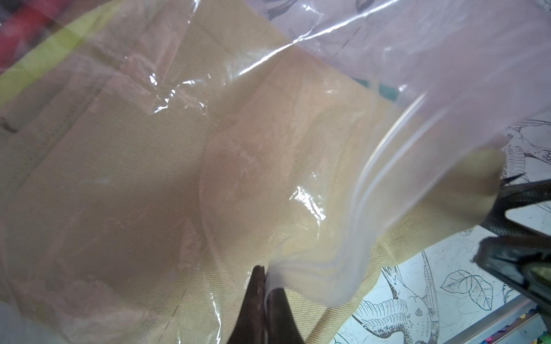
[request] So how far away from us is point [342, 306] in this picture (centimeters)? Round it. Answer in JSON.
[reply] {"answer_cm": 21}
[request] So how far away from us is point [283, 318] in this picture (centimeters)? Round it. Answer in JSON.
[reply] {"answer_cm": 6}
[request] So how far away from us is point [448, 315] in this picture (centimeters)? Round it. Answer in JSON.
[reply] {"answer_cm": 23}
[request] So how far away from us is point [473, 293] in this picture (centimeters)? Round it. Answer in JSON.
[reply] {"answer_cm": 23}
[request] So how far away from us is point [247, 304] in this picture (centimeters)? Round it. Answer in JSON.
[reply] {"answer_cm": 7}
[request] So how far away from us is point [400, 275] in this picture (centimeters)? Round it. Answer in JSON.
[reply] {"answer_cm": 23}
